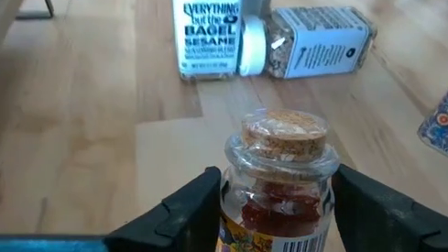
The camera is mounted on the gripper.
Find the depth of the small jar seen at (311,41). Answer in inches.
8.5
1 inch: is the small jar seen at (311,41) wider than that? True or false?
true
